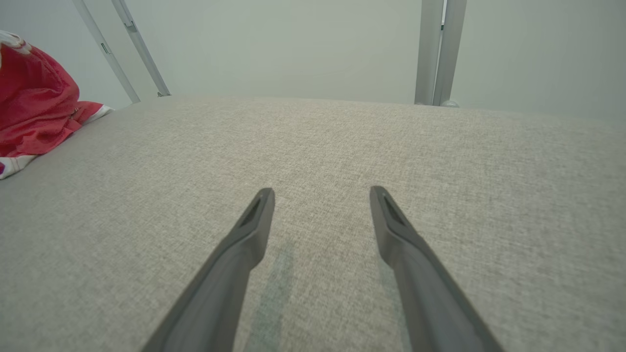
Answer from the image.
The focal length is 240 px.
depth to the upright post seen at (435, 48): 45.4 centimetres
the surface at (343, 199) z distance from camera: 14.2 centimetres
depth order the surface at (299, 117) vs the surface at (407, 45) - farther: the surface at (407, 45)
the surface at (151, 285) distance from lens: 11.9 centimetres
